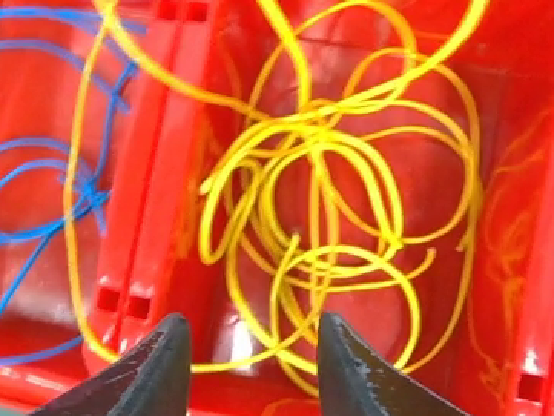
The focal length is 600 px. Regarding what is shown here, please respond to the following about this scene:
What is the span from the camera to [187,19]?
18.1cm

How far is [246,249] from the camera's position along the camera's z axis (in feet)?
0.792

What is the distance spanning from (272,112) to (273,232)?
1.93 inches

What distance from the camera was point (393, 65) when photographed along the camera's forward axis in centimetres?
24.7

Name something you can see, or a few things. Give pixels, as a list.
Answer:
- yellow cables [307, 115]

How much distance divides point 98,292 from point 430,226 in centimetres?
13.1

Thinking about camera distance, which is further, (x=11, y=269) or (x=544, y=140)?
(x=11, y=269)

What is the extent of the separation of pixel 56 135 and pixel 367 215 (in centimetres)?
13.8

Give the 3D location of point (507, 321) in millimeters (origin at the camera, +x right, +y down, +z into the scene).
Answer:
(66, 33, 172)

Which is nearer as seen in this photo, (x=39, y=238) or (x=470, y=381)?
(x=470, y=381)

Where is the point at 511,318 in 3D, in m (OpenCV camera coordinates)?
(0.067, 0.031, 0.170)

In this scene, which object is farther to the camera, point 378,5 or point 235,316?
point 235,316

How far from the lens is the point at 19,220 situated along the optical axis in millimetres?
259

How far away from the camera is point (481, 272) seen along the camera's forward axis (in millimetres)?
213

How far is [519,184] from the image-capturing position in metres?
0.188

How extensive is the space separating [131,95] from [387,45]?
0.354 feet

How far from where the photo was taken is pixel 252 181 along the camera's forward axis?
233 mm

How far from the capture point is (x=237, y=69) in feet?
0.685
